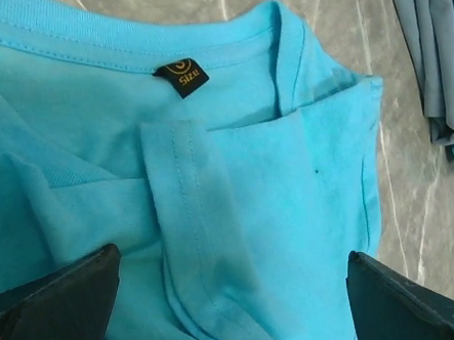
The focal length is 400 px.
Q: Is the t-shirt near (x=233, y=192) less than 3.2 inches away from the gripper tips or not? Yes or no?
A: Yes.
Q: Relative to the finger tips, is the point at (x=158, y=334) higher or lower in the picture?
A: Lower.
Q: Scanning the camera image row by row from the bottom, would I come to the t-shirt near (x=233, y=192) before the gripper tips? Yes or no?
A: No.
